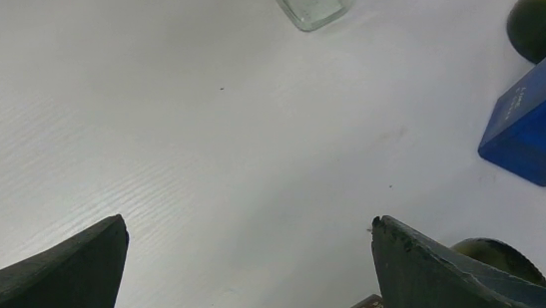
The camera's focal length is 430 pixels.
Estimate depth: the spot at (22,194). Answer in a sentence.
The depth of the spot at (22,194) is 31.1 cm.
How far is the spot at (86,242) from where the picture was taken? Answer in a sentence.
Along the camera's viewing axis, the spot at (86,242) is 11.2 cm out.
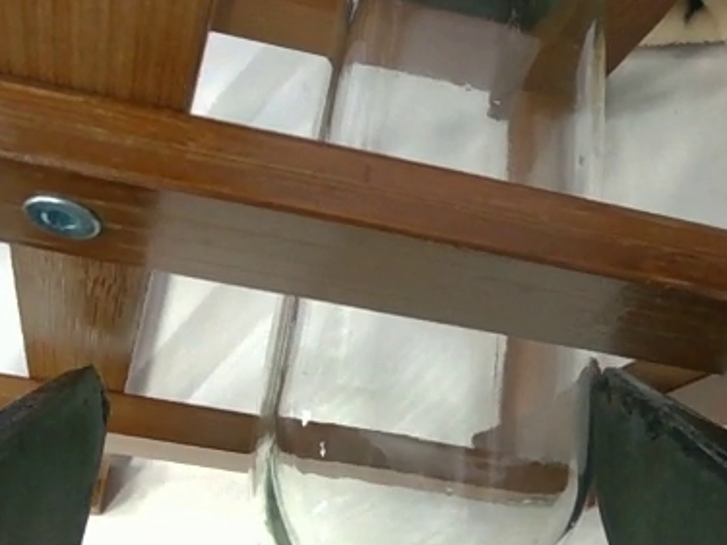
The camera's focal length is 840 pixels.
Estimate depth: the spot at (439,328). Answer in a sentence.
The depth of the spot at (439,328) is 11.2 cm.
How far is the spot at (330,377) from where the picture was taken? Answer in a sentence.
Along the camera's viewing axis, the spot at (330,377) is 11.1 cm out.
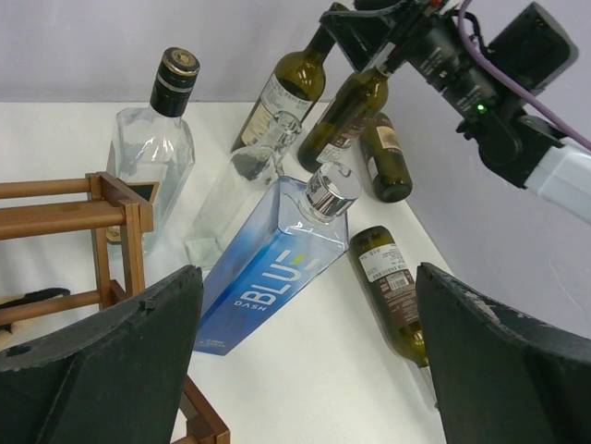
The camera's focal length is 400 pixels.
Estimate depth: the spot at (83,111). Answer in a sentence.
The depth of the spot at (83,111) is 58.4 cm.
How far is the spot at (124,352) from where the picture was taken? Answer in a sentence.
Along the camera's viewing axis, the spot at (124,352) is 8.8 cm out.
